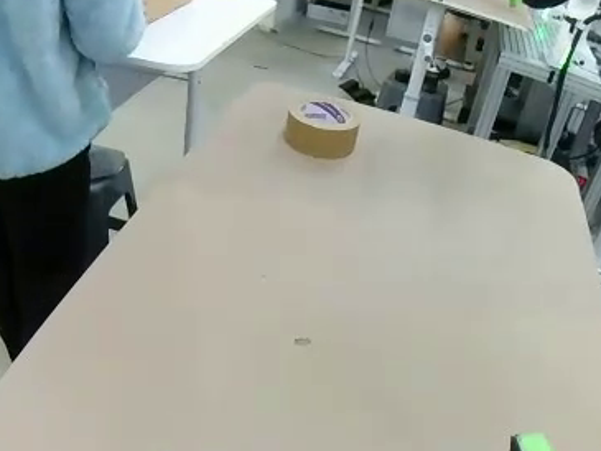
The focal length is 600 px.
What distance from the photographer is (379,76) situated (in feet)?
11.594

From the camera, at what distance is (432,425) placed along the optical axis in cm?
51.2

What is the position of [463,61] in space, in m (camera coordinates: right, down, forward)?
(0.890, -0.915, 3.134)

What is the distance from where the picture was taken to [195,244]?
0.665 metres

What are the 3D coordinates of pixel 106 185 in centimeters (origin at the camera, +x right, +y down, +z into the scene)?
(-52.2, -11.5, 155.2)

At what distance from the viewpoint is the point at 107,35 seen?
0.704 metres

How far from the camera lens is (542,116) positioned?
8.415 feet

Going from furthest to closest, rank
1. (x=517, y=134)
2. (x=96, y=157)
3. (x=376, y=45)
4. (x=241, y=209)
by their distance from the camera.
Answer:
(x=376, y=45), (x=517, y=134), (x=96, y=157), (x=241, y=209)

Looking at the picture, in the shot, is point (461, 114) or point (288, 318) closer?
point (288, 318)

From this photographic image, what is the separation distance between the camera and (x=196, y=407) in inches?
19.25

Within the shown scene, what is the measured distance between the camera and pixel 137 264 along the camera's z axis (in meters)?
0.622

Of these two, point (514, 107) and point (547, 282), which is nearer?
point (547, 282)

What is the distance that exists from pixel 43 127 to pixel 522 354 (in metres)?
0.671

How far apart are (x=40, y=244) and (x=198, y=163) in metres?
0.303

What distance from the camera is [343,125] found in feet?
2.863

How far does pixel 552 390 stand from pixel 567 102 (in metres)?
1.895

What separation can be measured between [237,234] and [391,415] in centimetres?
28.6
